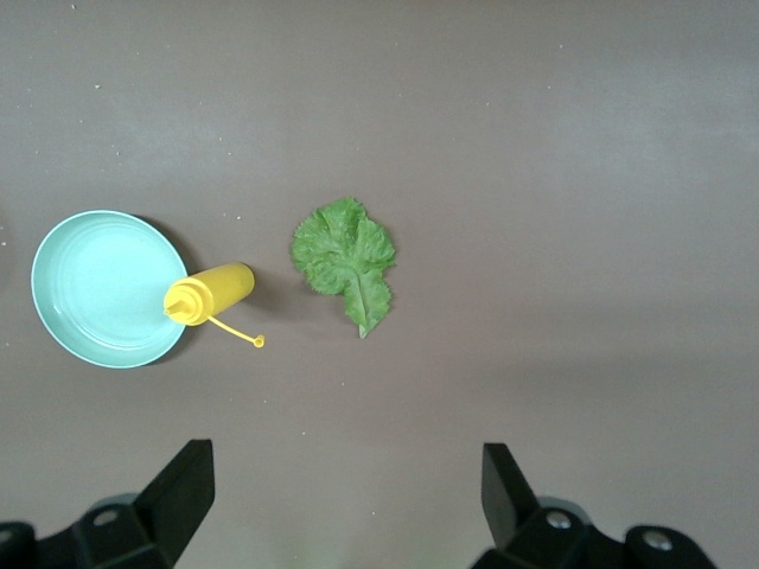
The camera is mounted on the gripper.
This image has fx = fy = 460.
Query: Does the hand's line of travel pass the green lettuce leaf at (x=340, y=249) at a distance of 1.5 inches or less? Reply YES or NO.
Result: NO
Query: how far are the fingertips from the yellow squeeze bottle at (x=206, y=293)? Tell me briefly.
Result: Roughly 12.6 inches.
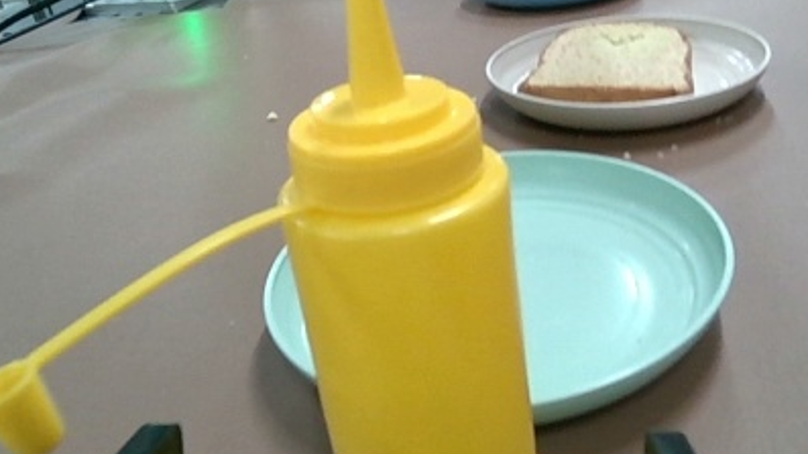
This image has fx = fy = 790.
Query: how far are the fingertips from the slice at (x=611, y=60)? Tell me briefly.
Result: Roughly 17.3 inches.
